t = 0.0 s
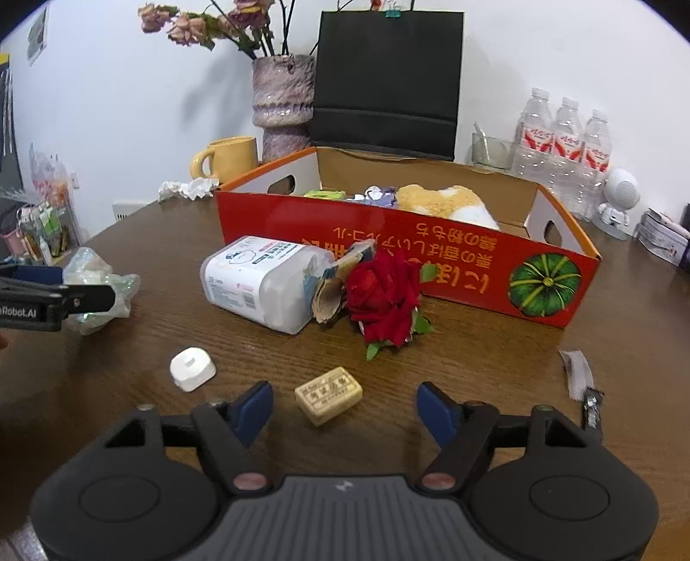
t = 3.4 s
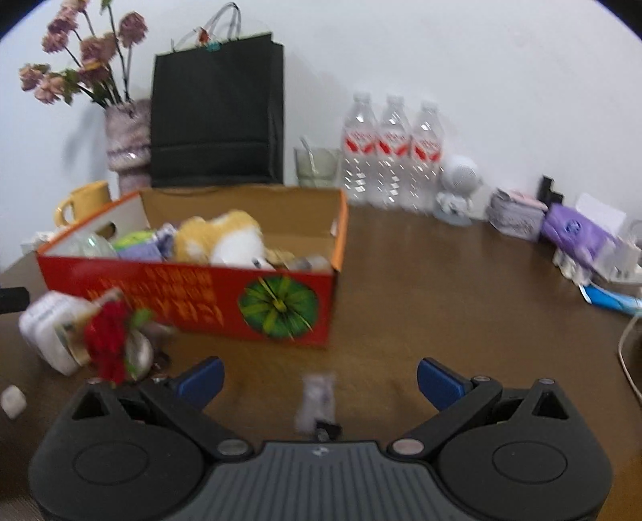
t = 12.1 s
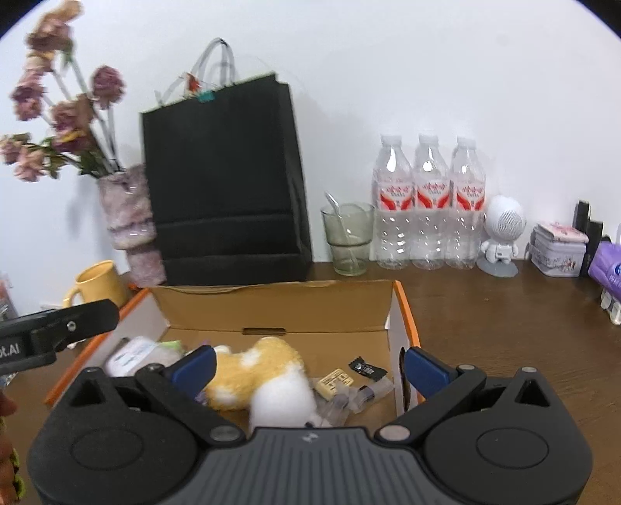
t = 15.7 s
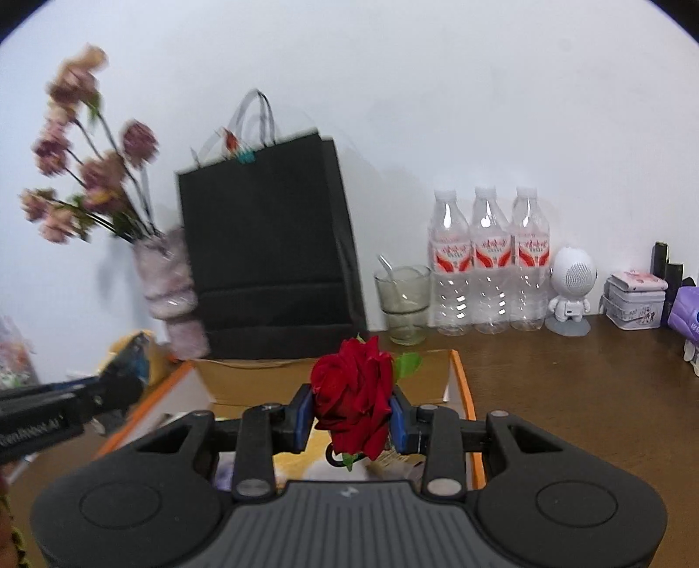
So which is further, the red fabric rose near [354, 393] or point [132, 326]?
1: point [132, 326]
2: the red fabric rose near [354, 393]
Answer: 1
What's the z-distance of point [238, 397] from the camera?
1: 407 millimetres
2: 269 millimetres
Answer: 1
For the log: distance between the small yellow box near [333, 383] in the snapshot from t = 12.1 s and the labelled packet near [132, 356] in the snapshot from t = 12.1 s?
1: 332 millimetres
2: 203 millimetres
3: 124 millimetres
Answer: 2
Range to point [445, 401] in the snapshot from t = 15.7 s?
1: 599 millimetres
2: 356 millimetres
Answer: 2
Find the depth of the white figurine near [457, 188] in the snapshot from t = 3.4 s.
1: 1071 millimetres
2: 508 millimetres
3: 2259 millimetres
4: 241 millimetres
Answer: 2
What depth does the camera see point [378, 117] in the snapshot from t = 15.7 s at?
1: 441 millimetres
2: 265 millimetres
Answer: 1
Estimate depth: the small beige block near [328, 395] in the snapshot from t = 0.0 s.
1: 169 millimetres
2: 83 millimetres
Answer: 1
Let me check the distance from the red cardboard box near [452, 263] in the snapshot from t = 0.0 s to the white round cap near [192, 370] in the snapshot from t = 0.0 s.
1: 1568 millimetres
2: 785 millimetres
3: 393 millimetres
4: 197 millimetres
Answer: 4
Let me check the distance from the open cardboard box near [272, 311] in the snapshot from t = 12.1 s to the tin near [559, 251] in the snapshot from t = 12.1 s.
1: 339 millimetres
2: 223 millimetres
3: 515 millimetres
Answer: 3
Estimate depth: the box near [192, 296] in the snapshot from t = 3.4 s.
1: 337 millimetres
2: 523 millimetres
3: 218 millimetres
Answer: 3
